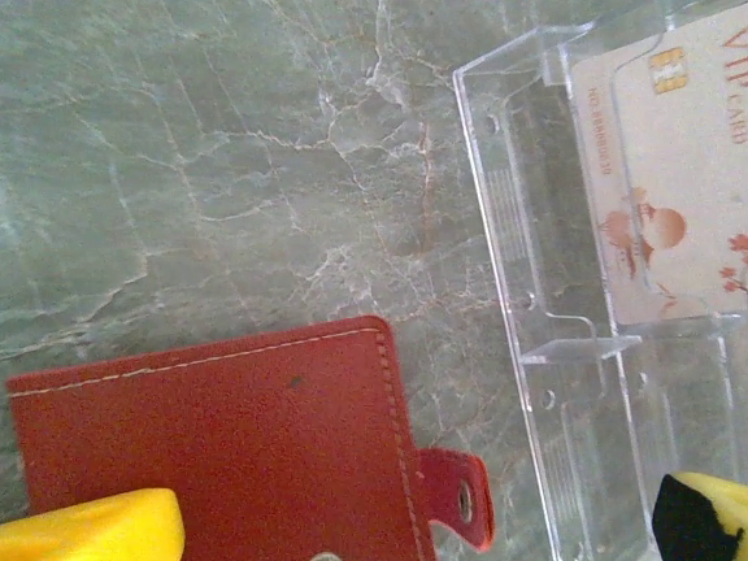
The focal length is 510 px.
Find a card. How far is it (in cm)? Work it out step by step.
Location: (700, 168)
Edge pixels: (672, 25), (707, 315)
Size in pixels = sqrt((707 - 672)**2 + (315 - 25)**2) = 292 px
Actual size ~ 8.7 cm
Distance = focal length * actual size / size in pixels = 510 * 8.7 / 292 = 15.2 cm
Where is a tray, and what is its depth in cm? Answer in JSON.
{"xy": [521, 259], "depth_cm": 18.2}
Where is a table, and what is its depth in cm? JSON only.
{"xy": [194, 155], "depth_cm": 12.1}
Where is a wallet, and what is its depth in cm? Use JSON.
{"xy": [221, 452], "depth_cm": 9.8}
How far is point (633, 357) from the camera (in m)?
0.207
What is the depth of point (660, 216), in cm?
15.9
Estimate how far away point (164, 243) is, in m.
0.117
